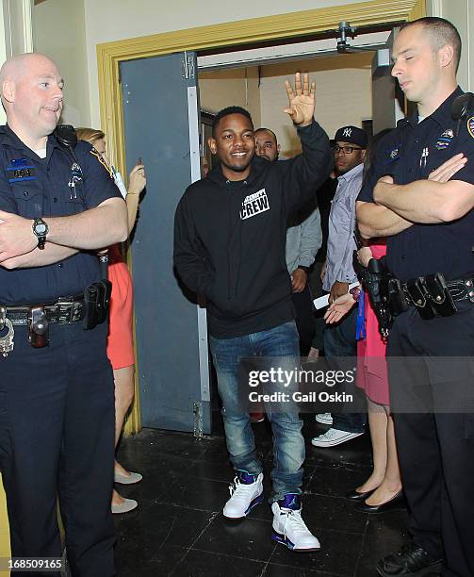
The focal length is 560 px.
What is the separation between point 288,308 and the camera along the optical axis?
2.55m

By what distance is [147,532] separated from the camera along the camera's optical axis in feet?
8.47

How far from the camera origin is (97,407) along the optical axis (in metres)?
2.03

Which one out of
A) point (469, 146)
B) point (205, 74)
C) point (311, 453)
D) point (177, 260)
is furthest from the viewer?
point (205, 74)

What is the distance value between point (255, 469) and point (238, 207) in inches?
49.4

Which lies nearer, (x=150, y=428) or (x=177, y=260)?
(x=177, y=260)

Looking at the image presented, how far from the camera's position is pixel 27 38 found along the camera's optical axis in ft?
7.34

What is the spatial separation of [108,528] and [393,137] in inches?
73.3

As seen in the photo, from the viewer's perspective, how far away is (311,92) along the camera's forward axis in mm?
2301

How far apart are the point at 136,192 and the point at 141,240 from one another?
0.52m

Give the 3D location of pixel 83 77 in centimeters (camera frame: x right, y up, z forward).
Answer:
(-96, 132, 351)

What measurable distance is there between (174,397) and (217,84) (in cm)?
322

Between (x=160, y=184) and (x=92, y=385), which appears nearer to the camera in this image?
(x=92, y=385)

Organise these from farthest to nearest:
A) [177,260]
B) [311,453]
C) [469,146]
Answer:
[311,453], [177,260], [469,146]

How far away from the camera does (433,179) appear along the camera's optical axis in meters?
1.89

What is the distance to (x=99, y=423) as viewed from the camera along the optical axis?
2.04m

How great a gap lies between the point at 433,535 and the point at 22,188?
6.51 feet

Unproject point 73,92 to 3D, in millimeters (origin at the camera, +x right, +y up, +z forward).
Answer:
(-986, 1176, 3373)

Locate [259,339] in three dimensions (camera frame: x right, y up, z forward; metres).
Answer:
(0.10, -0.23, 2.52)

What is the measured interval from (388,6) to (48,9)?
187 centimetres

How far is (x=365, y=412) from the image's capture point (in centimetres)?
354

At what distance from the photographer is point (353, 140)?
347cm

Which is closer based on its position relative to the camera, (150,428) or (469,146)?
(469,146)
